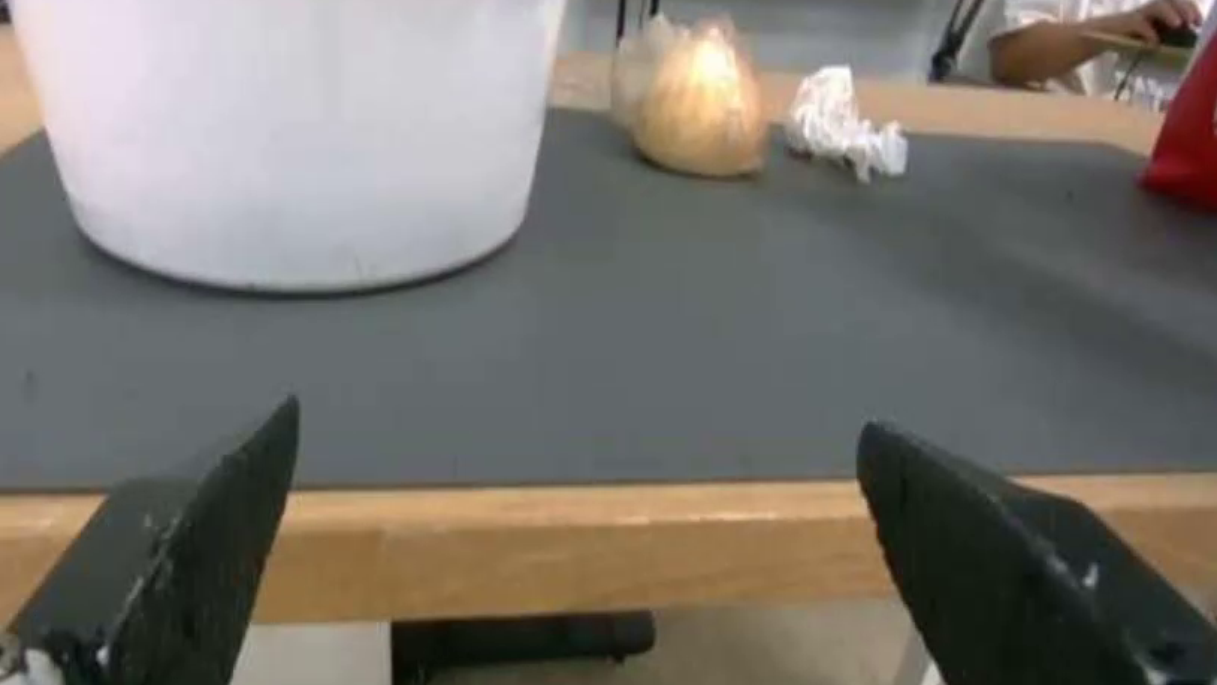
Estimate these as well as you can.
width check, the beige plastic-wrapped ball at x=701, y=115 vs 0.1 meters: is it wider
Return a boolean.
False
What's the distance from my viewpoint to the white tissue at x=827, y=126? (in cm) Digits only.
46.2
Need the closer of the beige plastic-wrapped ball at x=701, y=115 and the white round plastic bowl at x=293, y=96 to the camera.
white round plastic bowl
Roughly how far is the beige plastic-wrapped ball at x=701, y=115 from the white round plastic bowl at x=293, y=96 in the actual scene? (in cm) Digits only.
26.0
